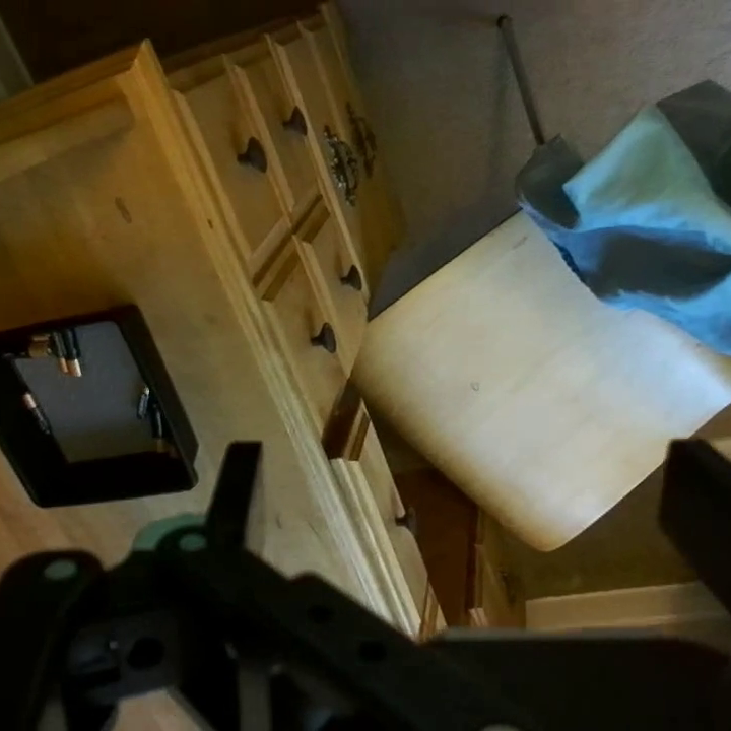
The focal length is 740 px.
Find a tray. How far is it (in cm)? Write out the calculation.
Pixel: (78, 486)
Endpoints: (54, 320), (97, 502)
Size in pixels = sqrt((97 - 54)^2 + (502 - 320)^2) = 187 px
True size ≈ 17.1 cm
Distance = focal length * true size / size in pixels = 740 * 17.1 / 187 = 67.7 cm
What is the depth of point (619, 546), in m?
1.635
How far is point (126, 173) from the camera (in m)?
0.573
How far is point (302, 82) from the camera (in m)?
0.892
